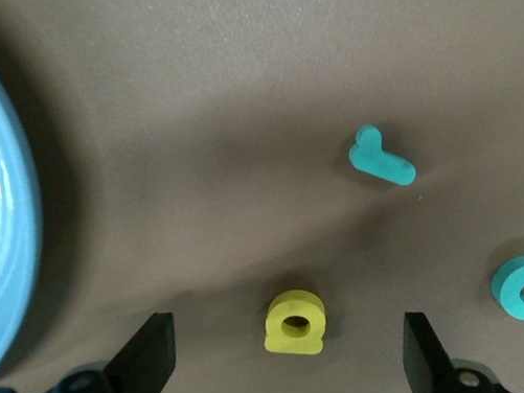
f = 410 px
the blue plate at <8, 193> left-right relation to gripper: left
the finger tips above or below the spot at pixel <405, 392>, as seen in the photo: above
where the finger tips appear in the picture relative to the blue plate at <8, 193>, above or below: below
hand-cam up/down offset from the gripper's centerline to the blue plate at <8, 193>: up: 2.2 inches
